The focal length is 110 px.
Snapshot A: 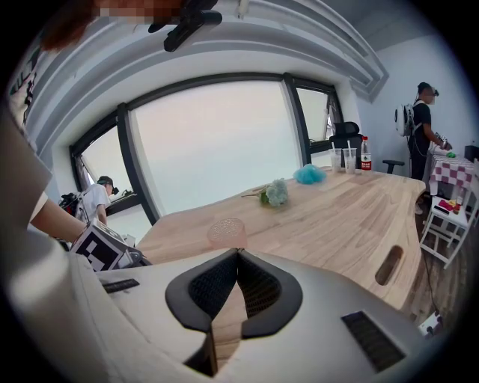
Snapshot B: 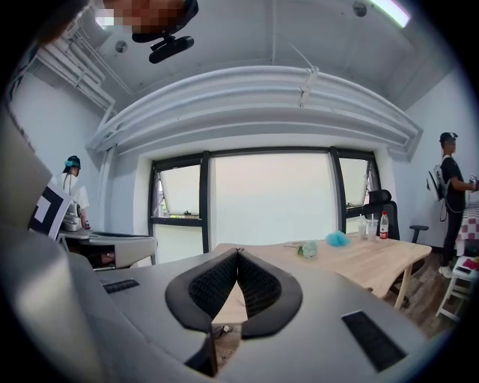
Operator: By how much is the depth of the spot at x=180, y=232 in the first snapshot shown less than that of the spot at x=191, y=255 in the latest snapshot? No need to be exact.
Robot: 81 cm
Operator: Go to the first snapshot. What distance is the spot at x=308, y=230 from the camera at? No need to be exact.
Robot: 27 cm
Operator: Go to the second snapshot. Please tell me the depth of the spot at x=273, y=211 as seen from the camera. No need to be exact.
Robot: 123 cm
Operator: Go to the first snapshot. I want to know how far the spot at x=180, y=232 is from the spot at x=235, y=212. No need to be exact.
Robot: 24 cm
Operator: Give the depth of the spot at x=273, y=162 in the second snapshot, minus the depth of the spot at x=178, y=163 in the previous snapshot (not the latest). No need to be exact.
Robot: 43 cm
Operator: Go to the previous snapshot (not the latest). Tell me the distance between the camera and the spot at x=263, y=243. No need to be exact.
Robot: 28 cm
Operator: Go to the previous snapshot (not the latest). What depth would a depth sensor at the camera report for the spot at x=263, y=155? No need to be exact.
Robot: 105 cm
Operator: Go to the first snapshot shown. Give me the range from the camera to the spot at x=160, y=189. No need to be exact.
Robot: 89 cm
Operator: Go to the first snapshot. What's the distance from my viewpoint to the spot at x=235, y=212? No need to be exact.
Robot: 48 cm
